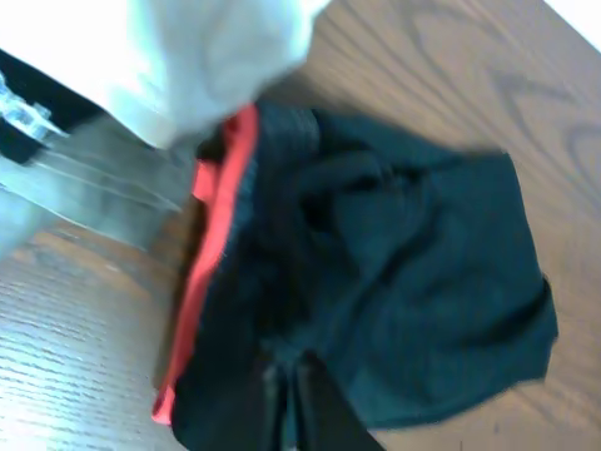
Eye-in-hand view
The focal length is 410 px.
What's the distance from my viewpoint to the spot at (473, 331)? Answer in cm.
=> 29.6 cm
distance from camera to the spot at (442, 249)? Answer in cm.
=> 29.0 cm
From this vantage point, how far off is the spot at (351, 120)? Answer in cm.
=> 26.8 cm
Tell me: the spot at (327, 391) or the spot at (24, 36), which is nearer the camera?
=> the spot at (327, 391)
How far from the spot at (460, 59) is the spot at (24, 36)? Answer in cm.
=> 29.8 cm
